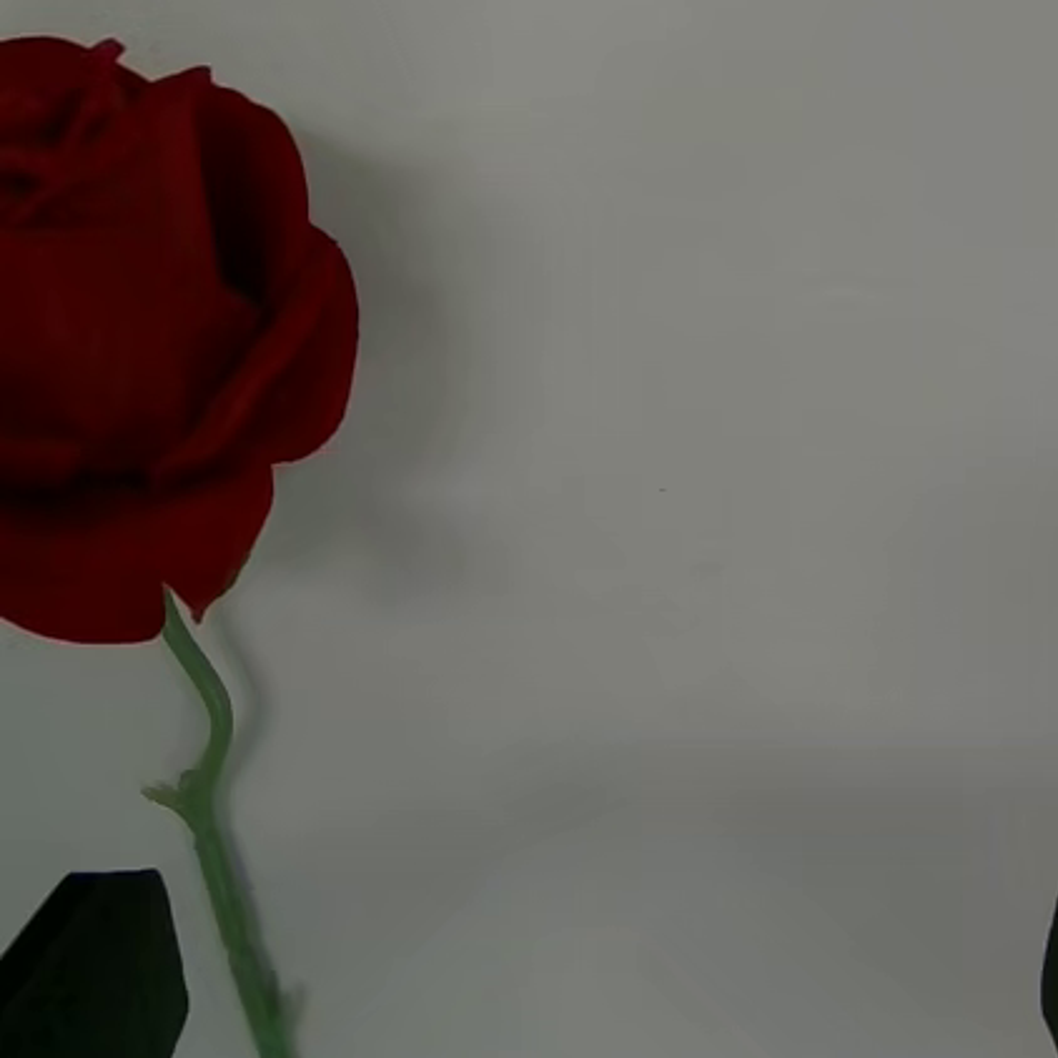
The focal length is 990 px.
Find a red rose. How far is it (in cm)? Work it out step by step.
Position in the image: (169, 299)
Endpoints: (179, 76), (179, 595)
Size in pixels = 595 − 76 = 519 px
Real size ≈ 7.1 cm
Distance from the camera = focal length × real size ÷ size in pixels = 990 × 7.1 ÷ 519 = 13.5 cm
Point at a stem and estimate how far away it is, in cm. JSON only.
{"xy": [194, 796], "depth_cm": 20.6}
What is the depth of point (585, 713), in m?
0.201
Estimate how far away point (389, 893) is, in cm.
21.2
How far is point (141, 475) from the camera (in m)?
0.146
